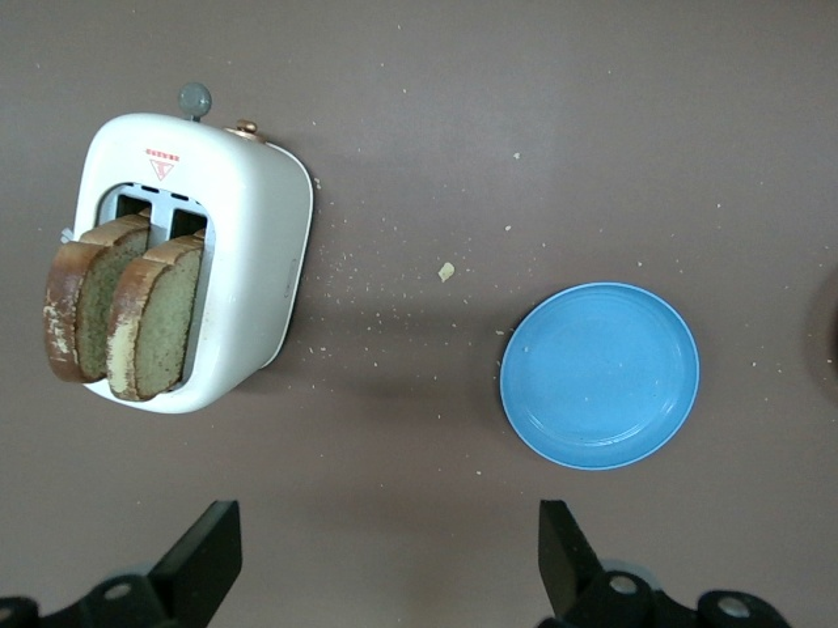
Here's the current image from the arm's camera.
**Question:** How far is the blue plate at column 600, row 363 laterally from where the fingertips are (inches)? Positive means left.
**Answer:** -7.6

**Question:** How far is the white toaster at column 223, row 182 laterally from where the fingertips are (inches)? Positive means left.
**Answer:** 5.1

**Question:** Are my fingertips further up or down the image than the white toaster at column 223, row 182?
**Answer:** down

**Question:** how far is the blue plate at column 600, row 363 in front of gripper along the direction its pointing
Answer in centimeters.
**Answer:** 35.8

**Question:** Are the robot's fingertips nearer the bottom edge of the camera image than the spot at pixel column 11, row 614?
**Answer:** no

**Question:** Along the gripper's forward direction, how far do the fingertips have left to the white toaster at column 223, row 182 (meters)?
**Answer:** 0.199

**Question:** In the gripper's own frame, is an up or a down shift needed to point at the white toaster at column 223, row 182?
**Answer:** up

